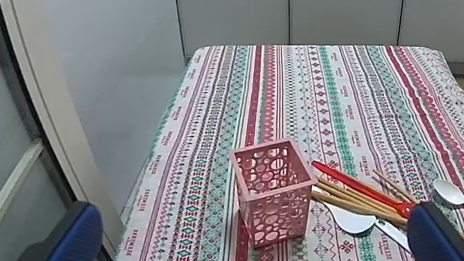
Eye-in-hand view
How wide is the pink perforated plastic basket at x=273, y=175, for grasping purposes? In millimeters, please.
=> Just about 79 mm.
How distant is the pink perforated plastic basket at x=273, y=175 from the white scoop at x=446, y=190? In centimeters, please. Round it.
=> Close to 27 cm.
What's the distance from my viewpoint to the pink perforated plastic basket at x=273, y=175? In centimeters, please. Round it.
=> Approximately 42 cm.
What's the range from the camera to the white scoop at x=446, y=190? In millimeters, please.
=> 466 mm from the camera.
